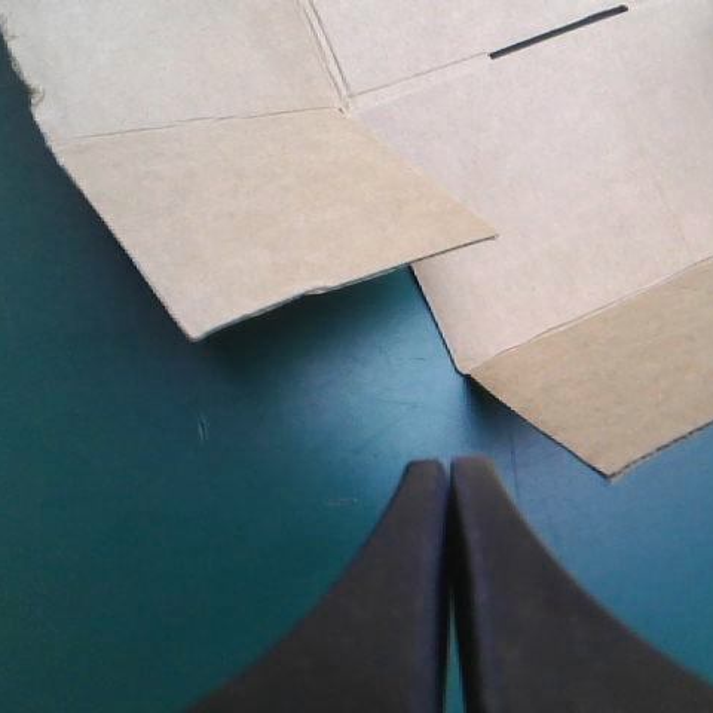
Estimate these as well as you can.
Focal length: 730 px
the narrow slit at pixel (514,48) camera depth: 28 cm
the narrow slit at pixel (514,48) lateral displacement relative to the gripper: 3 cm right
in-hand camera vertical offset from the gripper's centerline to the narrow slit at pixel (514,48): 7 cm up
